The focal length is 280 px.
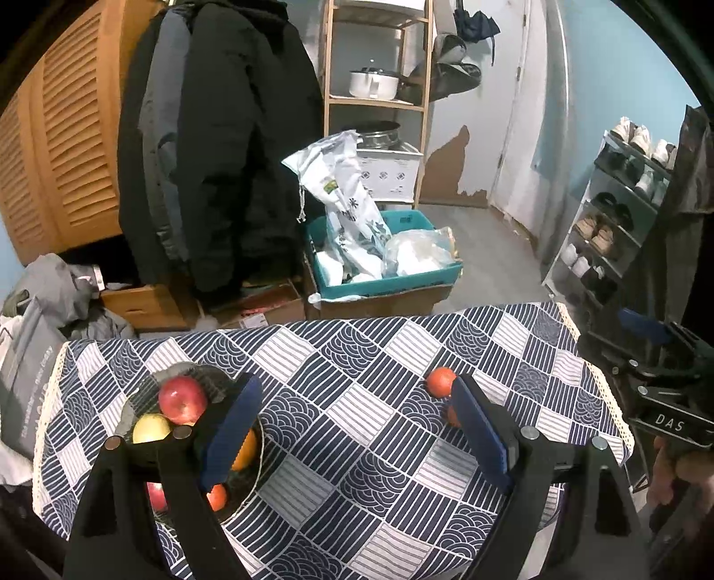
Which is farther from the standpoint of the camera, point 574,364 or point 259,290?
point 259,290

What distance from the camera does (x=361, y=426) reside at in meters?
0.34

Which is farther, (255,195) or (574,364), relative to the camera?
(255,195)

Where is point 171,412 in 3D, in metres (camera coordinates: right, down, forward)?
(-0.245, 0.149, 0.283)

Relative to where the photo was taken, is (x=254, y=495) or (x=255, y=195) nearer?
(x=254, y=495)

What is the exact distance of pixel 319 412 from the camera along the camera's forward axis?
333 mm

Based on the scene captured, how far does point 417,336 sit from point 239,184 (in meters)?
0.46

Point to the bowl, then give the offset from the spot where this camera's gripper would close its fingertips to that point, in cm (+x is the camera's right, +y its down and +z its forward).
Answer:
[210,379], offset (-21.5, 8.3, 22.5)

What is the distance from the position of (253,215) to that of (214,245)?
128 millimetres

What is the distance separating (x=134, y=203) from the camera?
0.44m

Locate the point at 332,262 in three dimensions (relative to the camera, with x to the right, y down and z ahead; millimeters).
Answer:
(-54, -93, 654)

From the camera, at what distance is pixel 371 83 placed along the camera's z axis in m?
0.59

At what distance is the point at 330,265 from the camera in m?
0.65

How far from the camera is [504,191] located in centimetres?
161.7

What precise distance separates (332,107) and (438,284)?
718 millimetres

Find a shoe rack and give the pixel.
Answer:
(616,214)

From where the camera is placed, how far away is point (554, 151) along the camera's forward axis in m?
1.13

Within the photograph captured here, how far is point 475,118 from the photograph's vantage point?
130.9 cm

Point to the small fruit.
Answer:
[441,382]

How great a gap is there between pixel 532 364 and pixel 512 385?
0.232ft
